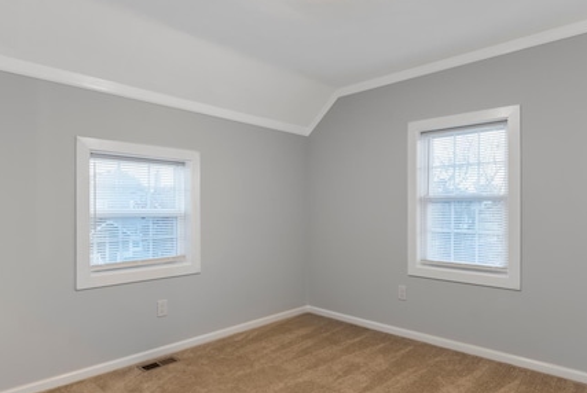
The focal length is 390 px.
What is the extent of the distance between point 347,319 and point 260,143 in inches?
81.3

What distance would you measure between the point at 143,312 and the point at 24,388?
896 millimetres

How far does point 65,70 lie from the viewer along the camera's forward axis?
278cm

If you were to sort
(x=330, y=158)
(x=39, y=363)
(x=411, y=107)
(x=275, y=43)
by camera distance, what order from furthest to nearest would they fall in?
(x=330, y=158), (x=411, y=107), (x=275, y=43), (x=39, y=363)

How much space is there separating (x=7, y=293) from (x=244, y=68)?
2426 mm

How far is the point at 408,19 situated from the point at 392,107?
112cm

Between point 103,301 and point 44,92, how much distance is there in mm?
1518

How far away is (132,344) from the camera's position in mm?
3034

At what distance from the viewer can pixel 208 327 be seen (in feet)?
11.6

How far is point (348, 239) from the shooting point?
13.5 feet

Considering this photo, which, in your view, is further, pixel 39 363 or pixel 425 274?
pixel 425 274

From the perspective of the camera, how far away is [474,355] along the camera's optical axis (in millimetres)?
3115

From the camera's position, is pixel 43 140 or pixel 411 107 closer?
pixel 43 140

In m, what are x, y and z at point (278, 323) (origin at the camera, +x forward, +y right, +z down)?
(4.05, -0.16, 1.36)

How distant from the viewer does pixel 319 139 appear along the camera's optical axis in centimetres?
447

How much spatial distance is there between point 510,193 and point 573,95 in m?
0.77

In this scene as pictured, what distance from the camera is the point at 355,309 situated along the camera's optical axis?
158 inches

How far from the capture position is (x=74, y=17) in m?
2.53

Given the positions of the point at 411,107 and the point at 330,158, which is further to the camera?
the point at 330,158

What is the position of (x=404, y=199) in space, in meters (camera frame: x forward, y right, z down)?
(3.65, 1.04, 0.04)

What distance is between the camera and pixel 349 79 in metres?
3.94

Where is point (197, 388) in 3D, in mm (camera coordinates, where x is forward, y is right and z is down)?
(2597, -664, 1327)

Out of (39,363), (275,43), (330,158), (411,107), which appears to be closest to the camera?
(39,363)
